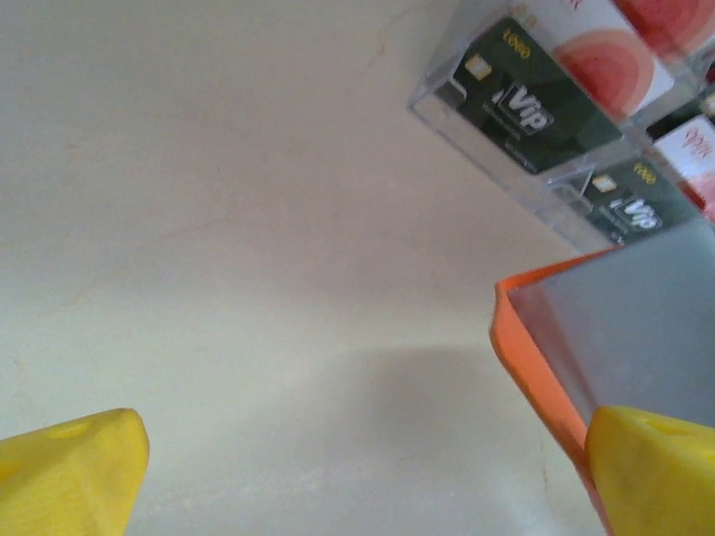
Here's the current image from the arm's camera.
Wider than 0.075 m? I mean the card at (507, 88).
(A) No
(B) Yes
(A)
